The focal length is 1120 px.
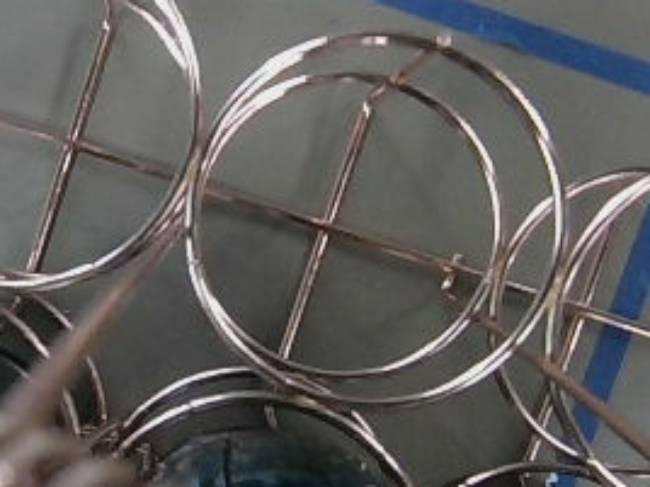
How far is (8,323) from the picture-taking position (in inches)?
14.04

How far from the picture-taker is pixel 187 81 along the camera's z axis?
365mm

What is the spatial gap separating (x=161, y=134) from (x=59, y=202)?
0.132ft

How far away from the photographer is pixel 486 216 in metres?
0.373

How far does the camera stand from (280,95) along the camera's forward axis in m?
0.363

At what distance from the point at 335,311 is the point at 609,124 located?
4.18 inches

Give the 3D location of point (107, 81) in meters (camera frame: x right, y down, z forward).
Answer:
(-0.071, -0.053, 0.364)

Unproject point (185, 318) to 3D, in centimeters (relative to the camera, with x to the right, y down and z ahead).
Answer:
(-4.6, 2.5, 36.5)

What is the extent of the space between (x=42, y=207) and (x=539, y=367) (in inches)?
6.62

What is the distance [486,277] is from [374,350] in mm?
43

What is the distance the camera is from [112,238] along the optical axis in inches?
14.35

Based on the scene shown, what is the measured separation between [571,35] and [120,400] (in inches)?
7.39

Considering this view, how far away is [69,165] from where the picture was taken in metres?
0.361

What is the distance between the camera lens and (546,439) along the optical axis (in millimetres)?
372

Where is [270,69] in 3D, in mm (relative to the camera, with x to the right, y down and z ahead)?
(-18, -55, 361)

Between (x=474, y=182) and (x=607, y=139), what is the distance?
0.045 metres

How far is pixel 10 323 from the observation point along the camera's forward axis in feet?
1.170

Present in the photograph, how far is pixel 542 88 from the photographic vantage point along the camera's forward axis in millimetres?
375
